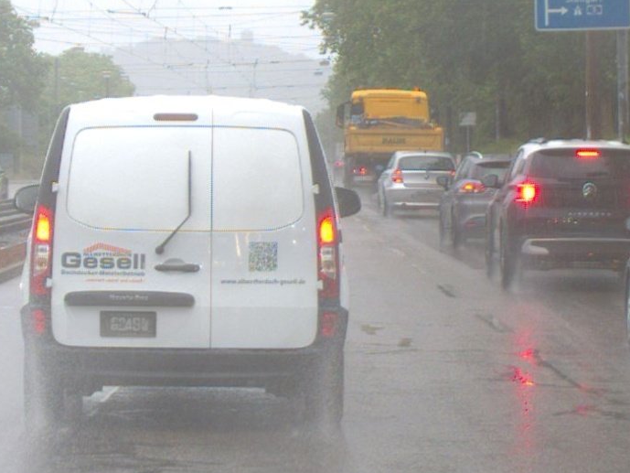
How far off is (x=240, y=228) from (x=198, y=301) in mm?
440

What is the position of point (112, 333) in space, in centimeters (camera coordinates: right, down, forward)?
(-103, 49, 1588)

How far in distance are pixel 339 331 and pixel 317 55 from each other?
1.40 meters

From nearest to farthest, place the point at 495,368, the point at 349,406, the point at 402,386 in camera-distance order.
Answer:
the point at 349,406, the point at 402,386, the point at 495,368

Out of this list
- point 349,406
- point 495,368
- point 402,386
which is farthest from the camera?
point 495,368

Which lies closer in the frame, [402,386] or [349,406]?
[349,406]

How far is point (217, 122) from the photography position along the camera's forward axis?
52.4 ft

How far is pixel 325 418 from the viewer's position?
1587 centimetres

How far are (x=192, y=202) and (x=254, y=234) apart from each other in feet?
1.17

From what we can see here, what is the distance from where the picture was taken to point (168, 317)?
627 inches

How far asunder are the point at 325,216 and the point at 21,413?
1843 millimetres

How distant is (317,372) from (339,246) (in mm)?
649

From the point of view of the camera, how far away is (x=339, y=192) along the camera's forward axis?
52.5 feet

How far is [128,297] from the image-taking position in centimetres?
1593

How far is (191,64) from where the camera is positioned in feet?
52.3

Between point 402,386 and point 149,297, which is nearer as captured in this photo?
point 149,297

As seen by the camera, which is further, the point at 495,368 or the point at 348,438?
the point at 495,368

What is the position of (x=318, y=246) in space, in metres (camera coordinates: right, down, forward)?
(0.02, 0.05, 15.96)

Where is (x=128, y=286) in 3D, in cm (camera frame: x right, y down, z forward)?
(-95, 25, 1593)

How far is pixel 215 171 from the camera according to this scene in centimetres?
1594

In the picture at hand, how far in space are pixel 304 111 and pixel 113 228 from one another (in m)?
1.15

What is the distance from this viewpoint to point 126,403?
1605cm

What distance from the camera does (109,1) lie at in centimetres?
1585
